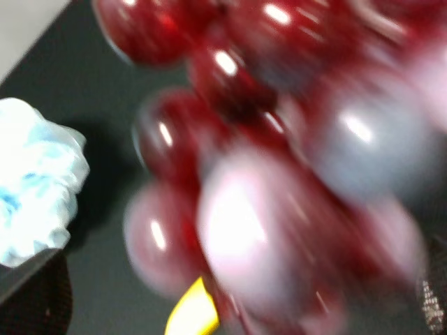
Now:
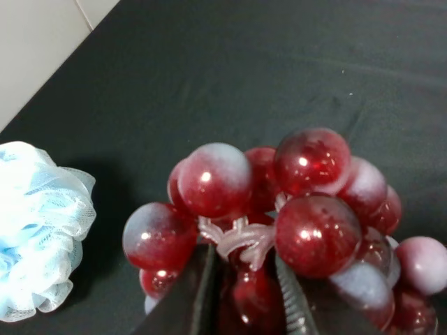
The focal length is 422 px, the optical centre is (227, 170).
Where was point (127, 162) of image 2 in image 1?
[115, 122]
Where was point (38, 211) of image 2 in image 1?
[36, 161]
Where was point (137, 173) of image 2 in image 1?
[126, 132]
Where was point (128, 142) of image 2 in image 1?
[116, 104]
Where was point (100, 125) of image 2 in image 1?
[87, 88]
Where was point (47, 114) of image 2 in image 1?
[34, 79]
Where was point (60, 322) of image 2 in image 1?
hidden
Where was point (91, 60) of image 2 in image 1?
[75, 26]
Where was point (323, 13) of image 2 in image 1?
out of view
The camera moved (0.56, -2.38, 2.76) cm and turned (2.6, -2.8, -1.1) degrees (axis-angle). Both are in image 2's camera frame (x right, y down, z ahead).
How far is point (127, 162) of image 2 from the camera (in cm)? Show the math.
In image 1: (115, 122)
Lens distortion: small
Without the rotation = (115, 122) rotated by (-2.6, 2.8, 1.1) degrees = (138, 140)
Parallax in y = 140 - 162 = -22 px
Pixels from centre = 140 - 170 = -30 px
Depth = (focal length * move down - pixels from centre * move ahead) / parallax = (422 * (-2.38) - (-30) * 2.76) / (-22) = (-1004.36 - (-82.8)) / (-22) = -921.56 / (-22) = 41.9 cm
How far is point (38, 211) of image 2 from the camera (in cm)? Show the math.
In image 1: (36, 161)
Lens distortion: small
Without the rotation = (36, 161) rotated by (-2.6, 2.8, 1.1) degrees = (60, 177)
Parallax in y = 177 - 211 = -34 px
Pixels from centre = 177 - 170 = 7 px
Depth = (focal length * move down - pixels from centre * move ahead) / parallax = (422 * (-2.38) - 7 * 2.76) / (-34) = (-1004.36 - 19.32) / (-34) = -1023.68 / (-34) = 30.1 cm
